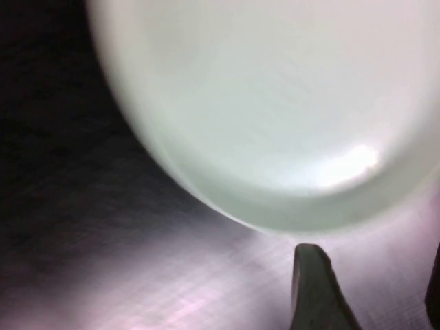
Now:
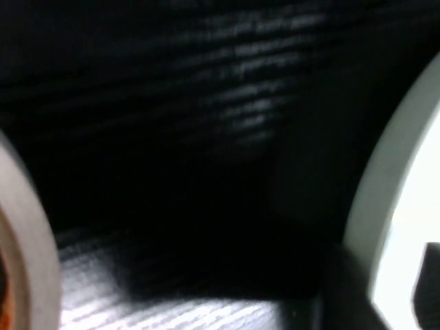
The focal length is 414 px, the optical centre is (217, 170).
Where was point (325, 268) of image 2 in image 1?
on the gripper
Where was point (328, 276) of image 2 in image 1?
on the gripper
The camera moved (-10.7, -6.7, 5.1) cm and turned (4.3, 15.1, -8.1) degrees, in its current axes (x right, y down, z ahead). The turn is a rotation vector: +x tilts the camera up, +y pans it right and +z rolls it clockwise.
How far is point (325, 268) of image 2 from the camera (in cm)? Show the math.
In image 1: it moves with the camera, so can't triangulate
Estimated depth ≈ 9.7 cm
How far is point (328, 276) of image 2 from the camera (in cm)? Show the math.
In image 1: it moves with the camera, so can't triangulate
Estimated depth ≈ 9.3 cm
